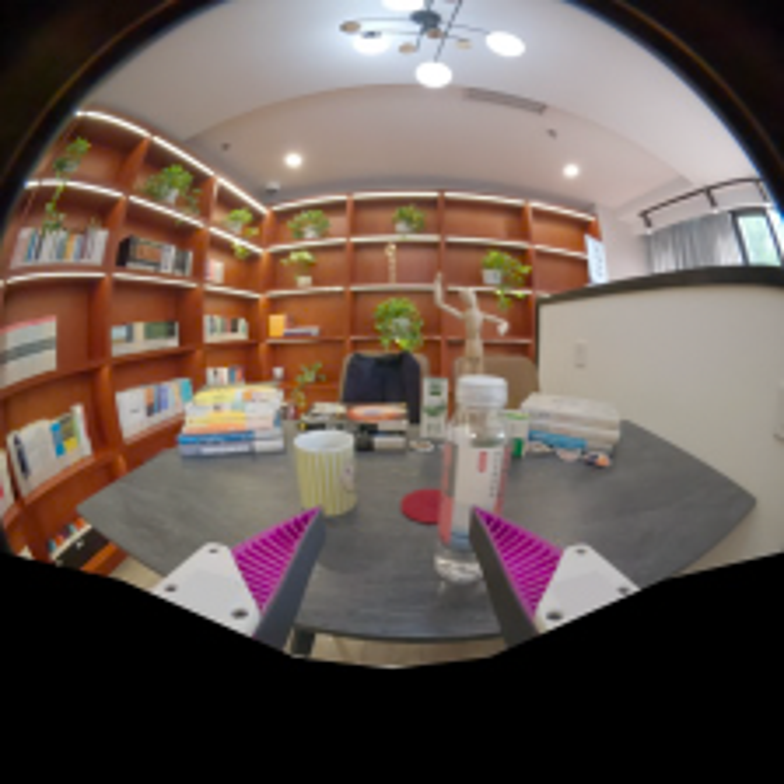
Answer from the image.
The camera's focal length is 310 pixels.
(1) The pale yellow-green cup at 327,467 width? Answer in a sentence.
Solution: The pale yellow-green cup at 327,467 has a width of 7.1 centimeters.
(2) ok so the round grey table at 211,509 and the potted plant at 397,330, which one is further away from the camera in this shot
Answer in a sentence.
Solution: When the round grey table at 211,509 and the potted plant at 397,330 are compared by camera distance, the farther is the potted plant.
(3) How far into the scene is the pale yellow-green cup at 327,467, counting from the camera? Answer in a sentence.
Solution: The distance between the lens and the pale yellow-green cup at 327,467 is 35.2 centimeters.
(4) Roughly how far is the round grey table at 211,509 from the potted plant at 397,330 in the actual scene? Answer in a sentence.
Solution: Measured in 3D, the distance from the round grey table at 211,509 to the potted plant at 397,330 is 225.0 centimeters.
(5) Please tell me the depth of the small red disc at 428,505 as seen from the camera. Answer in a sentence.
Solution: The depth of the small red disc at 428,505 is 39.4 centimeters.
